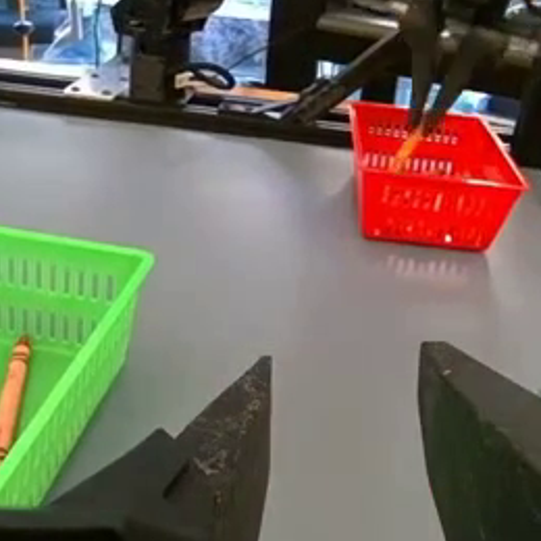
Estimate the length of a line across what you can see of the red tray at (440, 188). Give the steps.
True size: about 11.1 cm
Opposite edges: (354, 169), (526, 188)
Apparent size = sqrt((526 - 354)^2 + (188 - 169)^2) = 173 px
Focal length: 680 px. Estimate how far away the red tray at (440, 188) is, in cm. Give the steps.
Depth = focal length * true size / apparent size = 680 * 11.1 / 173 = 43.6 cm
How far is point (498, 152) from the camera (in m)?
0.490
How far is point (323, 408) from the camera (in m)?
0.316
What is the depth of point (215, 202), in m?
0.499
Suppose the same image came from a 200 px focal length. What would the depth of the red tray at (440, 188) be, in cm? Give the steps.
Depth = focal length * true size / apparent size = 200 * 11.1 / 173 = 12.8 cm
